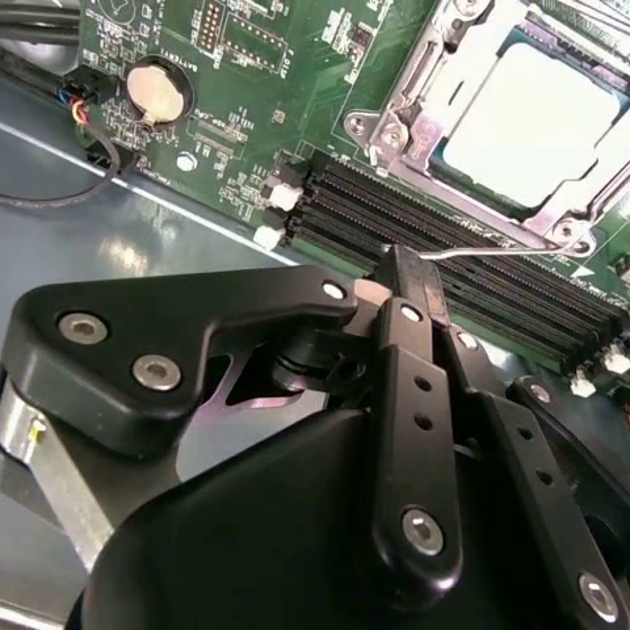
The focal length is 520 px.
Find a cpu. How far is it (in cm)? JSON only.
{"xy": [545, 117], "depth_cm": 15.7}
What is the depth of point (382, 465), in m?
0.070
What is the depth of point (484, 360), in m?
0.123
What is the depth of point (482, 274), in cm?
21.0
